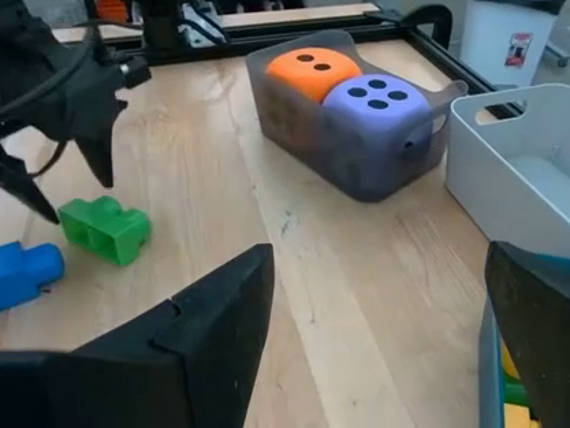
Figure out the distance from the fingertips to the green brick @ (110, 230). 28cm
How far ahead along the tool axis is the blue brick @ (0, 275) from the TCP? 15cm
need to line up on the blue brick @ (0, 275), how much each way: left by 23cm, down by 10cm
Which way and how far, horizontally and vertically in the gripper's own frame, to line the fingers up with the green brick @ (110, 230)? left by 18cm, down by 9cm
